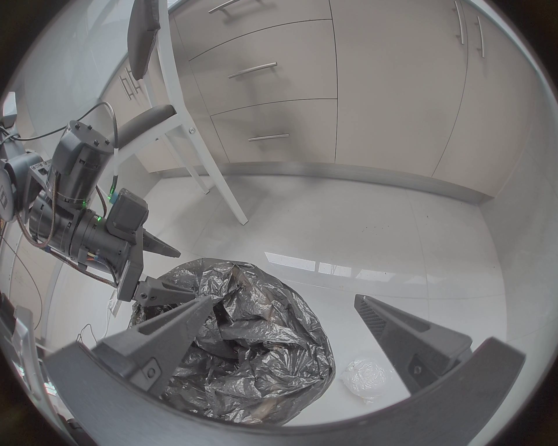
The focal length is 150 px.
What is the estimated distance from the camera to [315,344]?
0.111m

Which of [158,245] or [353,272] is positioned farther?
[353,272]

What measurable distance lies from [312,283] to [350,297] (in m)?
0.109

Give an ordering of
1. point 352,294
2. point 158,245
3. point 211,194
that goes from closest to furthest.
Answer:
1. point 158,245
2. point 352,294
3. point 211,194

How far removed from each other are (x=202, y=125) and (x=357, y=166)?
0.648 m

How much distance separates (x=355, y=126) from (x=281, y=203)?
371 mm

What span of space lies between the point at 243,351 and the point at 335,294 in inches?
11.33

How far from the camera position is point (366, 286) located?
1.157ft

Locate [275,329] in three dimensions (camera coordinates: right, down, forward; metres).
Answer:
(-0.003, 0.100, 0.125)

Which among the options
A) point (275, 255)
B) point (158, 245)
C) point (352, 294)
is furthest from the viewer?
point (275, 255)

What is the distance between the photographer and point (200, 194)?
0.732 meters

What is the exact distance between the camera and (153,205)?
0.784 meters

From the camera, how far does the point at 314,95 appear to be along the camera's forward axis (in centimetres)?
34.2

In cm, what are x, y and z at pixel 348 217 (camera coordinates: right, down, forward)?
(23.8, -2.2, 49.3)

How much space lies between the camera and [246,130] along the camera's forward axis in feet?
1.614

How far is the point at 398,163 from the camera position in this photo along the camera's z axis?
412 millimetres

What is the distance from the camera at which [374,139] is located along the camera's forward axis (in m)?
0.386

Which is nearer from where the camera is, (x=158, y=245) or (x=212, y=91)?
(x=158, y=245)

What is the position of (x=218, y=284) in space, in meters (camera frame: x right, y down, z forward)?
(-0.074, 0.075, 0.170)

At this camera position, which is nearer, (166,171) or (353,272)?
(353,272)

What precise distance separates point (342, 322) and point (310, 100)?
60.6cm

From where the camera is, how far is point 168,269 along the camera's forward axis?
491 millimetres

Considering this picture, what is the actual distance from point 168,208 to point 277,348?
0.892 metres
